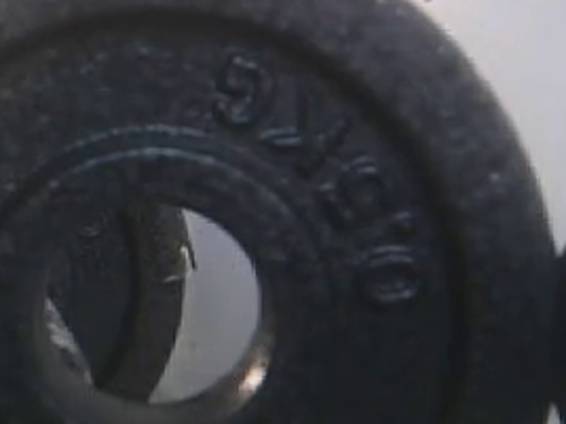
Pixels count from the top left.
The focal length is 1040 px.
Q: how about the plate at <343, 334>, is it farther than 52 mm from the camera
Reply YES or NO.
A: YES.
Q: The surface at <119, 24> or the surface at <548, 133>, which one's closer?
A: The surface at <119, 24>.
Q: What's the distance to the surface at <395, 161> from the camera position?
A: 104 mm.
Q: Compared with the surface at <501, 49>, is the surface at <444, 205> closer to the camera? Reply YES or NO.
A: YES.
